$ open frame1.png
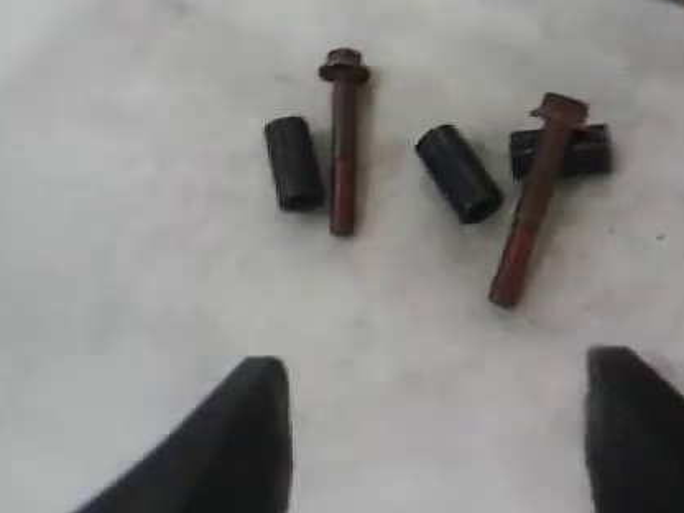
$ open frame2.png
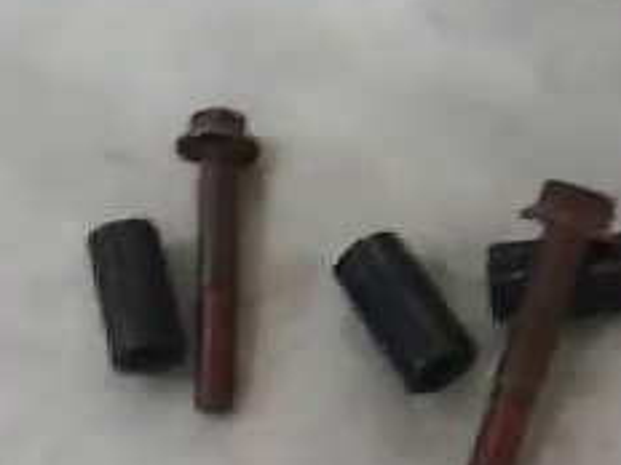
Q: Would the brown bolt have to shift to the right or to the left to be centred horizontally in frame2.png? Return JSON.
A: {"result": "left"}
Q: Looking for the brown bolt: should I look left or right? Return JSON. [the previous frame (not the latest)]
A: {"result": "right"}
